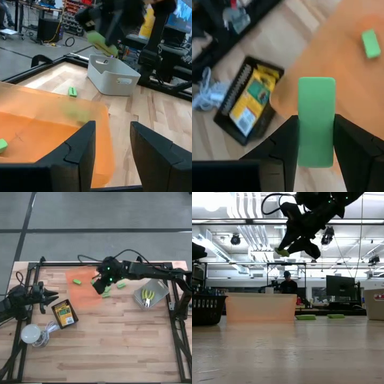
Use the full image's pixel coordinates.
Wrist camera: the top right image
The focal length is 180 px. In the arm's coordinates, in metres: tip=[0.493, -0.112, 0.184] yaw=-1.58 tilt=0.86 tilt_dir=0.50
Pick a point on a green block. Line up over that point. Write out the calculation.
Green block: pixel (315, 115)
Spot straight below the gripper: (318, 125)
Gap right in the image ≈ 0.002 m
Gap up in the image ≈ 0.004 m
Image right, in the arm's axes = (cos(yaw), sin(yaw)) = (cos(-1.58), sin(-1.58)) = (-0.009, -1.000)
Image up, in the arm's axes = (-sin(yaw), cos(yaw)) = (1.000, -0.009)
Move = gap right × image right + gap up × image up = 0.002 × (-0.009, -1.000) + 0.004 × (1.000, -0.009) = (0.004, -0.002) m
Target = tip + move = (0.493, -0.112) + (0.004, -0.002) = (0.497, -0.114) m
Distance to move = √(0.004² + (-0.002)²) = 0.004 m
Lined up before moving (within 0.02 m)? 0.004 < 0.02, so yes
